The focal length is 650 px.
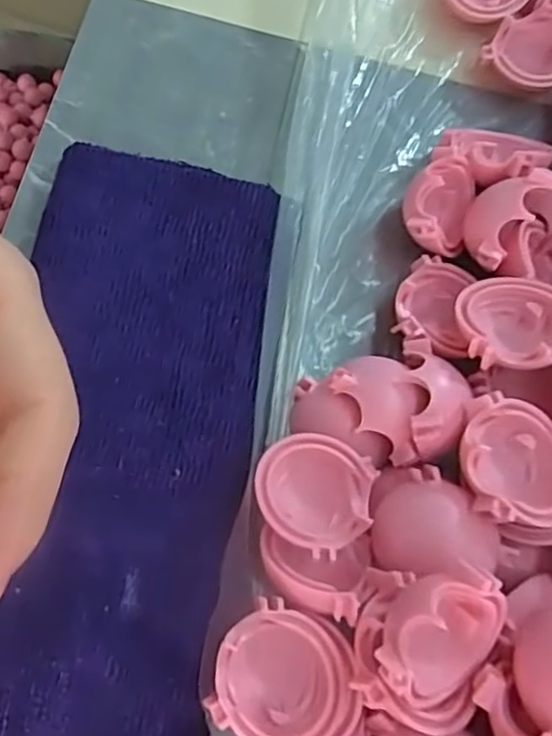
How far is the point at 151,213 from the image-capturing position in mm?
195

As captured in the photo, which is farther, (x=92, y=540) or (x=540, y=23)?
(x=540, y=23)

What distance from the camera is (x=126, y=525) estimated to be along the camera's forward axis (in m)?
0.17

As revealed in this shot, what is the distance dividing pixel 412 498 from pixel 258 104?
13.3cm

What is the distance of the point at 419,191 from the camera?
201mm

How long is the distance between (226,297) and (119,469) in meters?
0.06

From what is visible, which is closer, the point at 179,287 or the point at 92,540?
the point at 92,540

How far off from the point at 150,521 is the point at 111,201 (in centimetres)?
9.5

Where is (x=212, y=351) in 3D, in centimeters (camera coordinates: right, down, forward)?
(-2.0, -0.6, 18.9)

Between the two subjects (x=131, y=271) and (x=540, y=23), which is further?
(x=540, y=23)

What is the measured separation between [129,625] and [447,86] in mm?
204

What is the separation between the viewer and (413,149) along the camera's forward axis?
228 millimetres

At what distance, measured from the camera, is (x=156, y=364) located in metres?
0.18

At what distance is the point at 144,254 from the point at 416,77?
4.74 inches

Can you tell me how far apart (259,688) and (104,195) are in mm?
141

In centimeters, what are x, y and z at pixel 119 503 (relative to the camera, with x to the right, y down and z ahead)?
(-4.3, 3.5, 17.3)

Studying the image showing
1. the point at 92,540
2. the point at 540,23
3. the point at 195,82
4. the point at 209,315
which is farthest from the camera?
the point at 540,23

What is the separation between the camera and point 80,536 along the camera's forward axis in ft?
0.56

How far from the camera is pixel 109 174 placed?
0.637ft

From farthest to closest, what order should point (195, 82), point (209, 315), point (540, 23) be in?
point (540, 23)
point (195, 82)
point (209, 315)

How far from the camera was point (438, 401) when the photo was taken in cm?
18.1

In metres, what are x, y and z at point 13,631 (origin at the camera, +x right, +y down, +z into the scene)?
(-0.067, 0.065, 0.159)

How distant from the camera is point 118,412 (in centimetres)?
18.0
